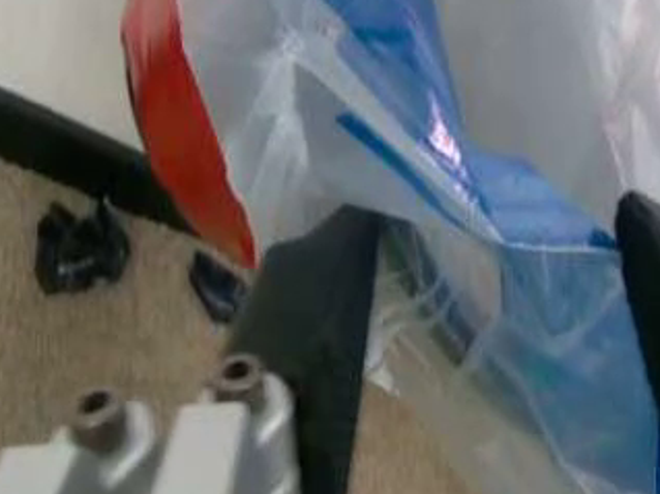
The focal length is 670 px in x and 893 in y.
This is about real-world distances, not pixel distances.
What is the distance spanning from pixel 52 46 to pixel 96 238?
0.122 m

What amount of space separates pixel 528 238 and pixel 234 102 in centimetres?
5.5

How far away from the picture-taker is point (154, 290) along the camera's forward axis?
60.4cm

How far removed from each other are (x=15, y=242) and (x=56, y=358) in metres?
0.077

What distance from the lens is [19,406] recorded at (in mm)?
505

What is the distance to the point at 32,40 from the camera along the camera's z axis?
523 millimetres

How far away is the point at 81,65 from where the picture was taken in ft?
1.762

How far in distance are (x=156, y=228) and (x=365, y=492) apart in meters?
0.261

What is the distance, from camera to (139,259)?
2.002ft

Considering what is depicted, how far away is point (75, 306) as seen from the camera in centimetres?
56.0

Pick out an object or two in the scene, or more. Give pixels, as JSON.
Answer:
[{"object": "bin", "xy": [183, 112]}]

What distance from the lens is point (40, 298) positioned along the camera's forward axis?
0.547m

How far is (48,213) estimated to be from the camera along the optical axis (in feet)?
1.892

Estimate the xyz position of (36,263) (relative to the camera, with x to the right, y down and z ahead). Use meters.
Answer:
(-0.220, 0.010, 0.556)

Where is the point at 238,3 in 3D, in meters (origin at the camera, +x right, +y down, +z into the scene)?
(-0.014, -0.030, 0.115)

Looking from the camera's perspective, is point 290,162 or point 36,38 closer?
point 290,162
